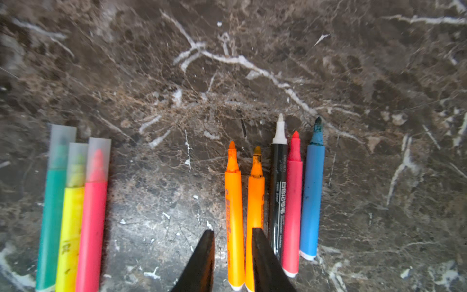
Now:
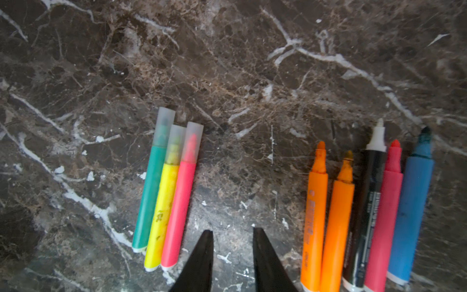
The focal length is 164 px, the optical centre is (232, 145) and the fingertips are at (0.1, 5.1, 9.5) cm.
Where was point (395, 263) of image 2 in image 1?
[305, 242]
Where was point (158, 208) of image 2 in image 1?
[63, 238]
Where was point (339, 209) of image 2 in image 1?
[254, 203]
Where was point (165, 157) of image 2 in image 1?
[65, 180]
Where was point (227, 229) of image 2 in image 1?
[151, 244]
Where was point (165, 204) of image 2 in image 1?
[71, 232]
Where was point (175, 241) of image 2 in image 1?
[90, 270]
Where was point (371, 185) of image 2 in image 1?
[277, 175]
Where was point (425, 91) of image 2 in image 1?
[316, 85]
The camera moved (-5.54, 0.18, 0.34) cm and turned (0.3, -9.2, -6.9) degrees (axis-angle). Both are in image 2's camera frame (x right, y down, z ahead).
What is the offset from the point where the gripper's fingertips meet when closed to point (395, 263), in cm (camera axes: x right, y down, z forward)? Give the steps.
Same point in image 1: (305, 242)
Lens distortion: small
With the camera's turn undone = (305, 242) rotated by (-0.3, 9.2, 6.9) degrees = (326, 262)
Disparity in x = 326 - 395 = -69 px
Pixels from centre = 326 - 232 = 94 px
Depth = (focal length * move right - pixels from centre * move ahead) / disparity = (164 * (-5.54) - 94 * 0.34) / (-69) = (-908.56 - 31.96) / (-69) = -940.52 / (-69) = 13.6 cm
Right of the camera: about 13.6 cm
Down from the camera: about 9.2 cm
Offset = (right, down, depth) - fingertips = (13.6, 9.2, 13.6) - (0.1, 5.1, 9.5) = (13.5, 4.1, 4.1) cm
Between the fingers? no
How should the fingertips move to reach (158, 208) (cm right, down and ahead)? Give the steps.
Same point in image 1: (63, 238)
Lens distortion: small
With the camera's turn undone = (63, 238) rotated by (-0.3, 9.2, 6.9) degrees = (101, 210)
Disparity in x = 101 - 158 = -57 px
Pixels from centre = 101 - 232 = -131 px
Depth = (focal length * move right - pixels from centre * move ahead) / disparity = (164 * (-5.54) - (-131) * 0.34) / (-57) = (-908.56 - (-44.54)) / (-57) = -864.02 / (-57) = 15.2 cm
Right of the camera: about -6.9 cm
Down from the camera: about 5.5 cm
Offset = (right, down, depth) - fingertips = (-6.9, 5.5, 15.2) - (0.1, 5.1, 9.5) = (-7.0, 0.4, 5.7) cm
Between the fingers? no
